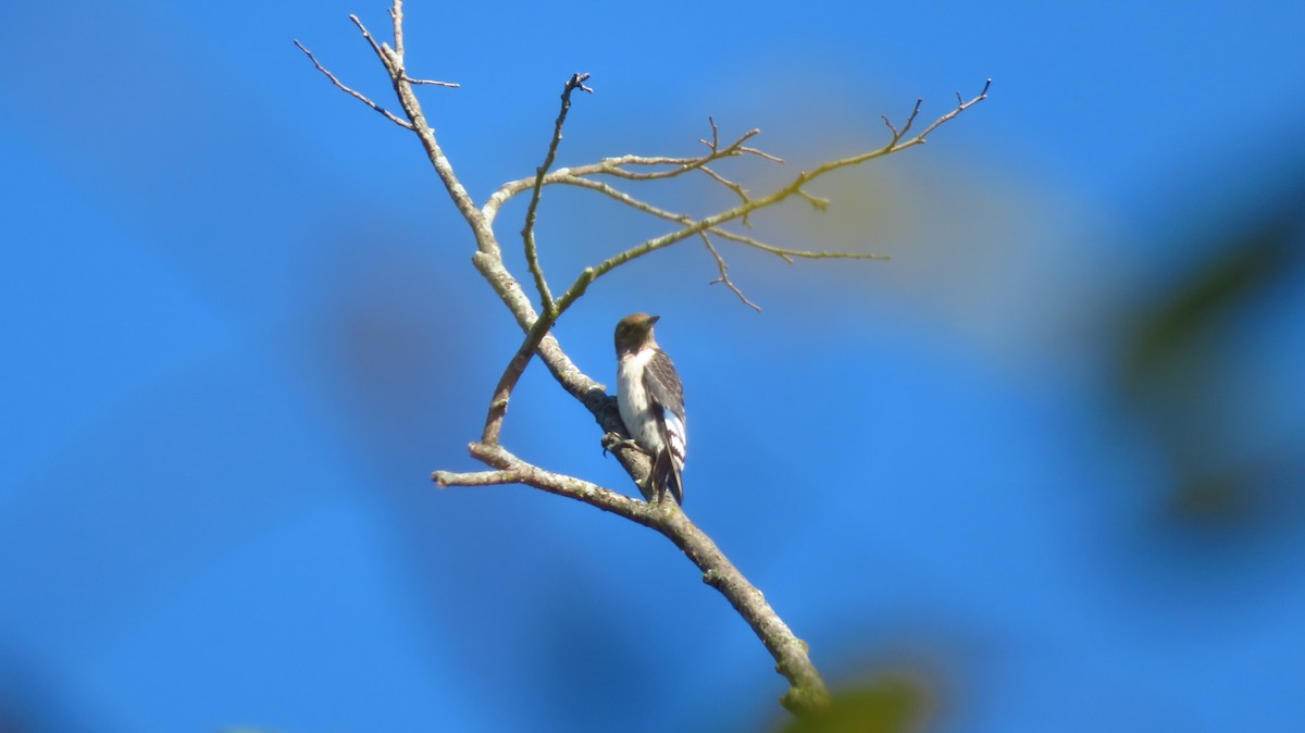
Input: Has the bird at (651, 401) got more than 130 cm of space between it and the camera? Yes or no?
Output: Yes.
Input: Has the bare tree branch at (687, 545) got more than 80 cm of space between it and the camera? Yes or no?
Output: Yes.
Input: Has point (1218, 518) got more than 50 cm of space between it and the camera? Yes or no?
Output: Yes.
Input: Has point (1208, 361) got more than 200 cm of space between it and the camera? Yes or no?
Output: No.
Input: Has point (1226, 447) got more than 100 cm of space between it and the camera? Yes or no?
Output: No.
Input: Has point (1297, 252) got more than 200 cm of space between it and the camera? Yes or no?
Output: No.
